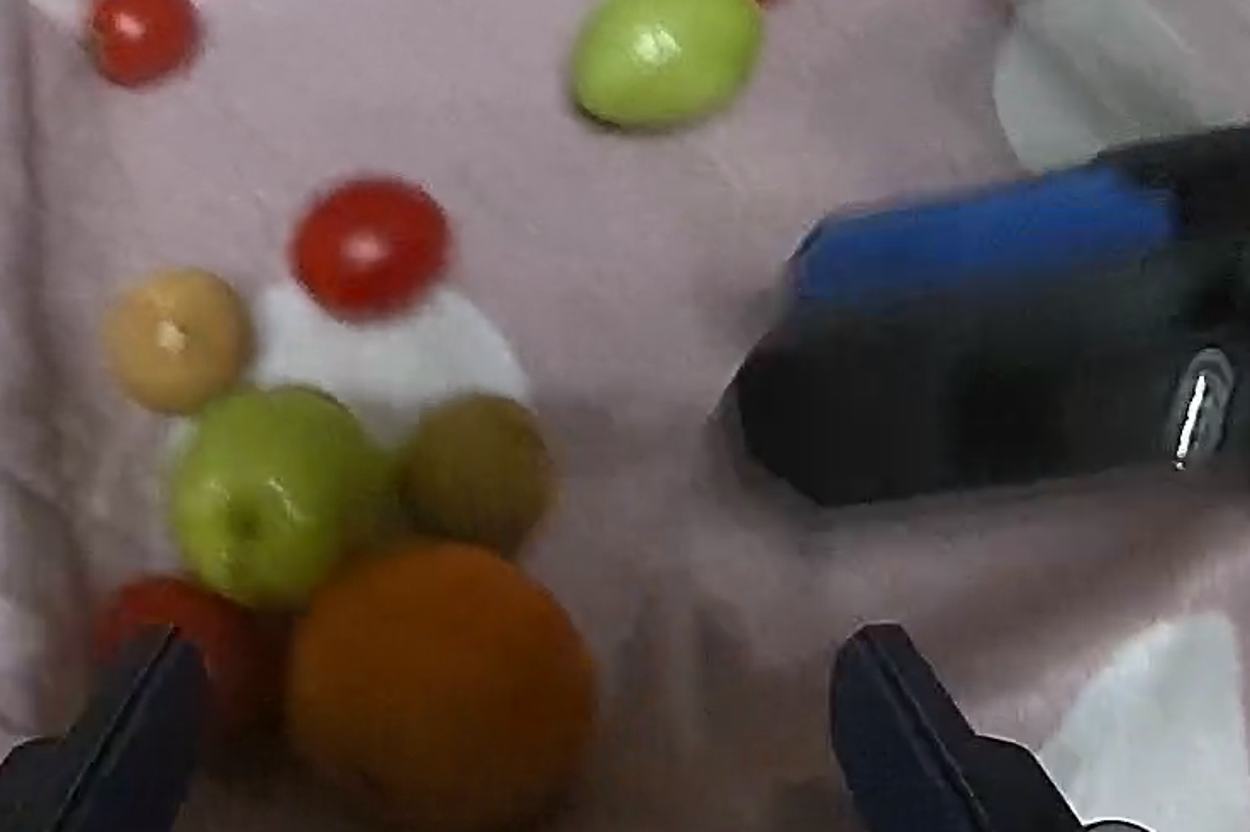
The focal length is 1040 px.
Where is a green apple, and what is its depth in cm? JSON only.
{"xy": [275, 493], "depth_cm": 14.0}
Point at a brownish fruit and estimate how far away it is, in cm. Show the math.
Location: (474, 471)
Opposite edges: (401, 448), (554, 490)
Apparent size = sqrt((554 - 401)**2 + (490 - 448)**2) = 159 px
Real size ~ 2.6 cm
Depth = focal length * real size / apparent size = 1040 * 2.6 / 159 = 17.0 cm
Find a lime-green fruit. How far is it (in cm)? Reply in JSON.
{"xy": [665, 44], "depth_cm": 21.7}
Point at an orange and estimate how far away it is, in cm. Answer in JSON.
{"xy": [440, 688], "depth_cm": 12.5}
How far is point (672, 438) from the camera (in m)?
0.19
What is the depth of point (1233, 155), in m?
0.12
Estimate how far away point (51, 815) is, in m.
0.08
